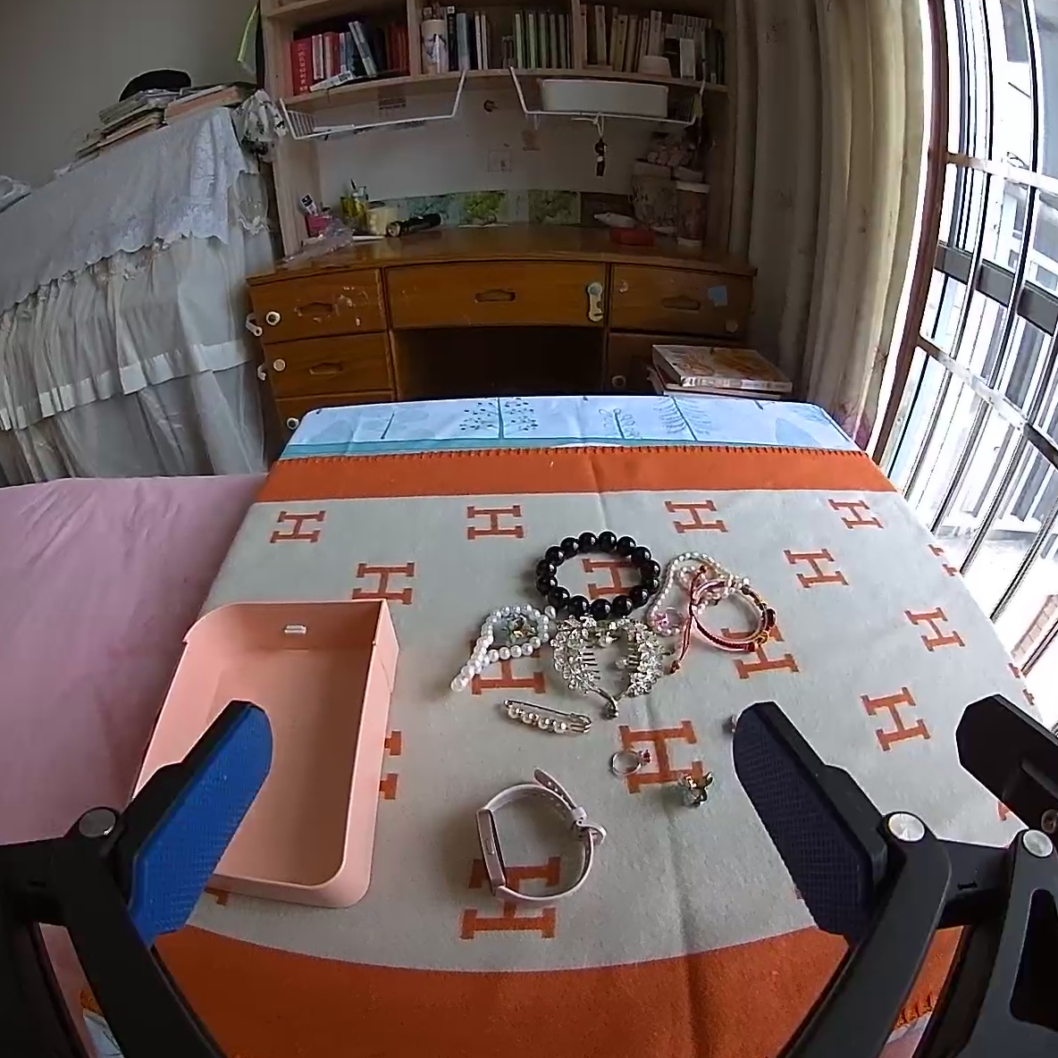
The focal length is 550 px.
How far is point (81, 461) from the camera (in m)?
1.248
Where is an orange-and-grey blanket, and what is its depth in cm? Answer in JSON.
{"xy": [840, 626], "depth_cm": 34.9}
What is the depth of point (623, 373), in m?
1.209
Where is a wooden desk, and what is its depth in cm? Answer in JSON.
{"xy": [500, 305], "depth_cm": 113.0}
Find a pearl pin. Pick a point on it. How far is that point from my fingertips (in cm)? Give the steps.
Where the fingertips would meet: at (495, 695), depth ≈ 13.1 cm
Pearl pin: at (547, 717), depth ≈ 31.0 cm
Ahead = object depth − fingertip depth = 31.0 − 13.1 = 17.9 cm
Right of the fingertips ≈ 3.0 cm
Down from the fingertips ≈ 6.2 cm
Distance = √(ahead² + right² + down²) = √(17.9² + 3.0² + 6.2²) = 19.2 cm
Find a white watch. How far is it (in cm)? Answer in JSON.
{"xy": [533, 836], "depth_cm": 26.0}
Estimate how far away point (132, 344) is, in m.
1.092
